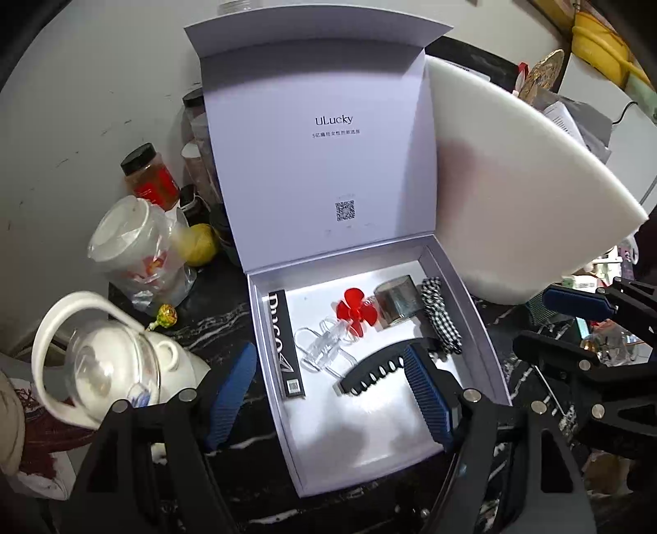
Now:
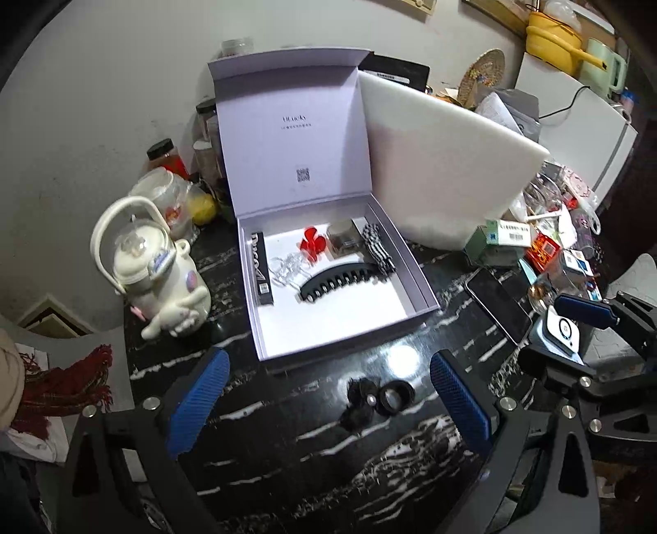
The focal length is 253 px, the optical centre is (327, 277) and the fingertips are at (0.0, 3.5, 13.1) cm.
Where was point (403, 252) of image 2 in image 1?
[471, 322]
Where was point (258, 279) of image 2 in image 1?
[284, 371]
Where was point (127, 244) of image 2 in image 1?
[85, 369]
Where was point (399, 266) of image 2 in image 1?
[465, 341]
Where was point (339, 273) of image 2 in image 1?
[393, 356]
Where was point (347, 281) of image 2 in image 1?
[401, 364]
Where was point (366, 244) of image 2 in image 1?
[427, 312]
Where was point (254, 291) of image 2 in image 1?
[278, 384]
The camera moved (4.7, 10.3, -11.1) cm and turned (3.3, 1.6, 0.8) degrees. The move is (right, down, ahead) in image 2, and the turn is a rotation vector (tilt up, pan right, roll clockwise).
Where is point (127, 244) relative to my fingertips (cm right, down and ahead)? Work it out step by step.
In image 1: (85, 369)
Lens distortion: too large to triangulate
Depth by eye ≈ 20.0 cm
Right of the camera ≈ -20.9 cm
Down from the camera ≈ -3.5 cm
From the fingertips = (right, down, depth) - fingertips = (-20.9, -3.5, 20.0) - (0.0, 3.5, 13.1) = (-20.9, -7.0, 6.9) cm
If I closed now, would that point be between the fingertips? no
